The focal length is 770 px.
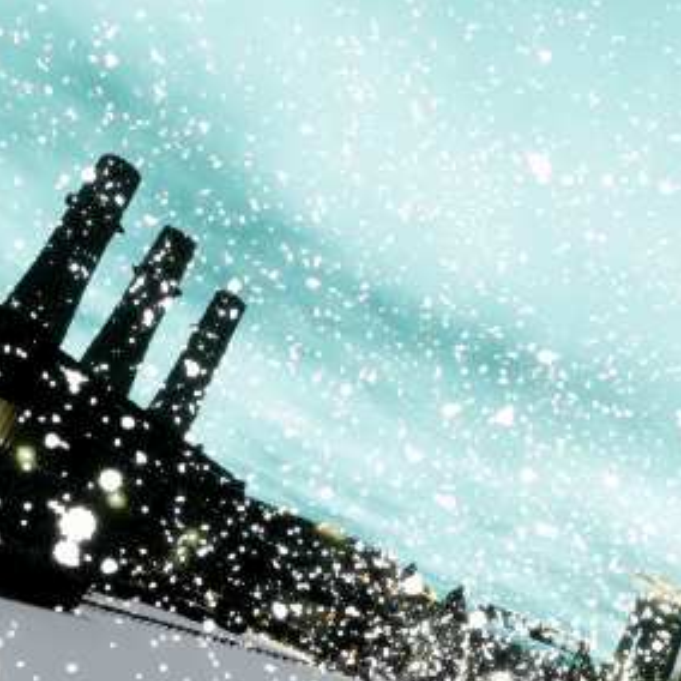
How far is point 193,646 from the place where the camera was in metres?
32.0

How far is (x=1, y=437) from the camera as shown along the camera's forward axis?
38294 millimetres

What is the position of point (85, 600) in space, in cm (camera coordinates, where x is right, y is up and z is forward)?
(-1001, -1038, 2955)

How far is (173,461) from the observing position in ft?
187

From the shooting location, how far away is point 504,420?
6.60 metres

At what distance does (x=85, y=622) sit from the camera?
996 inches

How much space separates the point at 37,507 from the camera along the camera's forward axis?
76.9 ft

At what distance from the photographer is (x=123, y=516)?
26875 mm

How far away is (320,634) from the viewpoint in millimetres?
61417

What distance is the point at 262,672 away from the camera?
3344 centimetres
